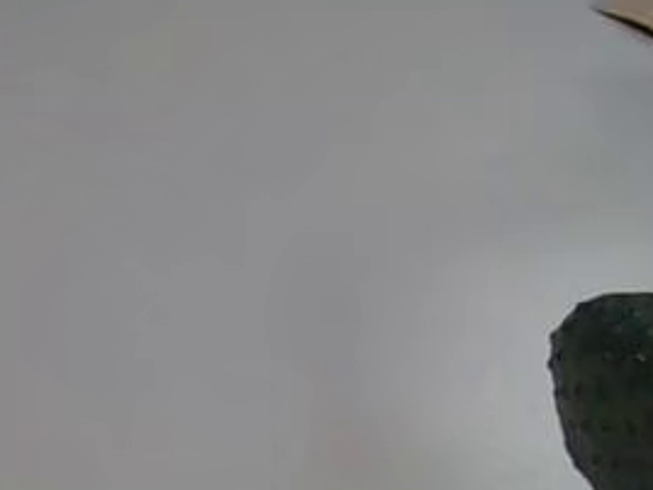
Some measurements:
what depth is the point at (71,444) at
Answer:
6.6 inches
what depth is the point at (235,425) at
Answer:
6.7 inches
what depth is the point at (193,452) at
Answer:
6.5 inches
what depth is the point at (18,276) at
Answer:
8.4 inches
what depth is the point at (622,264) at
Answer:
7.8 inches
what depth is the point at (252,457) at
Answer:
6.4 inches
